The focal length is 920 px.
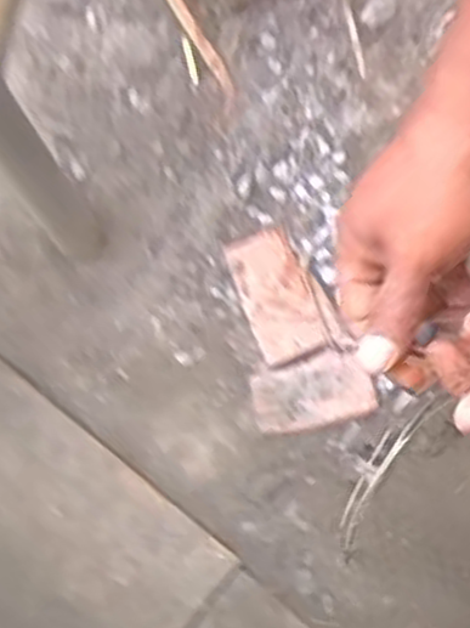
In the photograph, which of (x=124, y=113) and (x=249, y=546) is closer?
(x=249, y=546)

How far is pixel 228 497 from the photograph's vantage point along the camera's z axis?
3.564 ft

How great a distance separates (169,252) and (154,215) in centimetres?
5.6

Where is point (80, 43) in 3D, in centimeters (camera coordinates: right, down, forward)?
(-19.8, -35.0, 126.4)

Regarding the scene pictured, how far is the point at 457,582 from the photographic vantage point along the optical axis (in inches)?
40.45

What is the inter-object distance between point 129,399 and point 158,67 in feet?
1.473

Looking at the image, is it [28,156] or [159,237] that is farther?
[159,237]

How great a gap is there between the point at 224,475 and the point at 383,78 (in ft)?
1.821

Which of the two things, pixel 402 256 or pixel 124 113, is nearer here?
pixel 402 256

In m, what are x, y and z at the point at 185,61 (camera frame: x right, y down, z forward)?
(-0.063, -0.330, 1.262)

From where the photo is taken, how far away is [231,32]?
4.139 ft

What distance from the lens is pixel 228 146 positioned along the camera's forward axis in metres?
1.234

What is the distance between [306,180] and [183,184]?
161 millimetres

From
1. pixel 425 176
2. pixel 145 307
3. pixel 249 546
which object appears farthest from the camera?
pixel 145 307

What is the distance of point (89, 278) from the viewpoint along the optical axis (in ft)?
3.884

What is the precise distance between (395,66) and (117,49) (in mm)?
366

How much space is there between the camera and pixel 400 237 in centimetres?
43.0

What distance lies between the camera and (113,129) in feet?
4.107

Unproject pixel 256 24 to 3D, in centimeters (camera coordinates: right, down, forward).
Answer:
(3.1, -38.0, 126.3)

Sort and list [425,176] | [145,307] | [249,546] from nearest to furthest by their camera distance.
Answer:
[425,176], [249,546], [145,307]

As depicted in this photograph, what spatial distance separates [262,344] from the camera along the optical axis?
112.5 centimetres

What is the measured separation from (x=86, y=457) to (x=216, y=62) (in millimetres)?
545

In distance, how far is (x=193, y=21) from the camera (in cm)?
126.7
